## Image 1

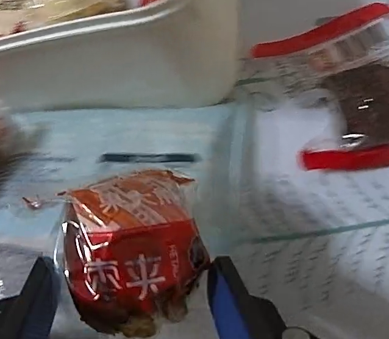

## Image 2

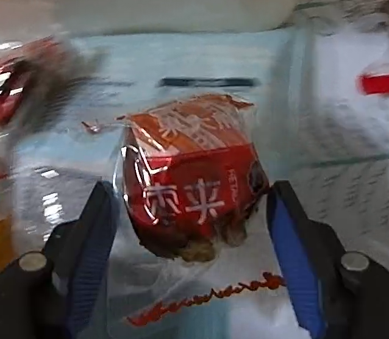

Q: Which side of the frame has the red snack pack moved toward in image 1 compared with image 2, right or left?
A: Left
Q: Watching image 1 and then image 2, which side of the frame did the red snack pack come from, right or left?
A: Left
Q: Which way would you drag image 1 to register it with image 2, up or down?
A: Up
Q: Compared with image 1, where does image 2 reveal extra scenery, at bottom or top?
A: Bottom
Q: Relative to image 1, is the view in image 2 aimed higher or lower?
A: Lower
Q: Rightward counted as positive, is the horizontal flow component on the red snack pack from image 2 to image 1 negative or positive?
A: Negative
